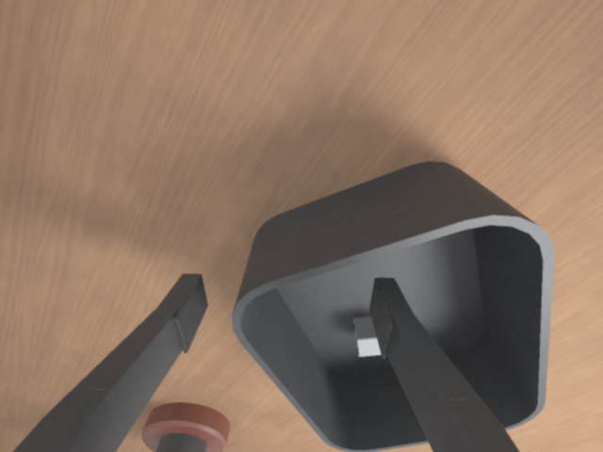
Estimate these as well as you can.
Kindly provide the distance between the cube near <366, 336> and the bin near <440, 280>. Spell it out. seven centimetres
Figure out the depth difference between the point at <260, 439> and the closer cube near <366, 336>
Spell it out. thirteen centimetres
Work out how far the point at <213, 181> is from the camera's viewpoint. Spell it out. sixteen centimetres
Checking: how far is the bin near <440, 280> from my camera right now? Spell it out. nineteen centimetres
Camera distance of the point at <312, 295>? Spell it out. twenty centimetres
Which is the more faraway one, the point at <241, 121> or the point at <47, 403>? the point at <47, 403>
